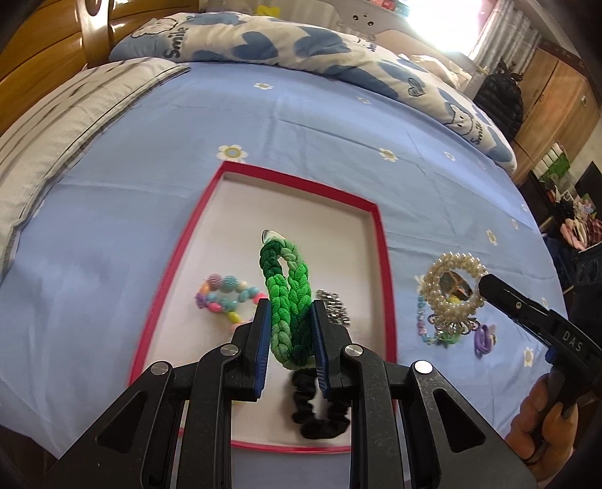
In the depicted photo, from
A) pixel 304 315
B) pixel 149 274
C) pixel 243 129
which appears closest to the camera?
pixel 304 315

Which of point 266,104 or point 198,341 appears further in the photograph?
point 266,104

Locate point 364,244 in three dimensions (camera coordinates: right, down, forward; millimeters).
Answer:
(92, -5, 284)

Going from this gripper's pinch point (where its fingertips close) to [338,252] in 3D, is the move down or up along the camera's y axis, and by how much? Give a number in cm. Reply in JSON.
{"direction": "up", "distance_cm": 2.9}

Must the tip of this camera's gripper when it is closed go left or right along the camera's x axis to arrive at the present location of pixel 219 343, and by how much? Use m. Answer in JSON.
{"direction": "left", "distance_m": 0.059}

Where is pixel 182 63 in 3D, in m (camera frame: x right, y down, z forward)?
(-0.344, -0.585, 0.503)

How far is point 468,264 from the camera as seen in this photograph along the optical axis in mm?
149

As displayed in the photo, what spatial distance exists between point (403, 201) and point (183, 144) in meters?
0.369

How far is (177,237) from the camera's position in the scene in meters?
0.224

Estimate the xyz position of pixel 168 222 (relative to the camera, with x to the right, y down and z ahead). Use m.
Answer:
(-0.134, -0.028, 0.230)

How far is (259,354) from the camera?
0.258 ft

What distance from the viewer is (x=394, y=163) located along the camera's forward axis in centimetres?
42.0

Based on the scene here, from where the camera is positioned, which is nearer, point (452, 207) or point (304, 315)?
point (304, 315)

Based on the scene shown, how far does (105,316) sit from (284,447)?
0.633 ft

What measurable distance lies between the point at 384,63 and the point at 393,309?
2.898ft

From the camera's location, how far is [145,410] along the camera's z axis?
0.045 metres

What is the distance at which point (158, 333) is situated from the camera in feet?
0.538

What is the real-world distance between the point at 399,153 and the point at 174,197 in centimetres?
46.1

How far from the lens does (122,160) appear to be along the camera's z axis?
0.860ft

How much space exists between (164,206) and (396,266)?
296 millimetres

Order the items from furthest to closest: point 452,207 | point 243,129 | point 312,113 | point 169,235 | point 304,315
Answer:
point 312,113, point 452,207, point 243,129, point 169,235, point 304,315

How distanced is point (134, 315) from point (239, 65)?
2.438 feet

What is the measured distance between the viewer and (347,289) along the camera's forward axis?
24.2 centimetres

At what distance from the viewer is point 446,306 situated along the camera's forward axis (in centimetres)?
15.3

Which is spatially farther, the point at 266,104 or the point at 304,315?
the point at 266,104

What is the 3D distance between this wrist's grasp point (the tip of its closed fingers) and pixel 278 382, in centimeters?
8.8

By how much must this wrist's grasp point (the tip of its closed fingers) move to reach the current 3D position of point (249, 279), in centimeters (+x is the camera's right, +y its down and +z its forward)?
(-3.9, -0.5, 8.9)
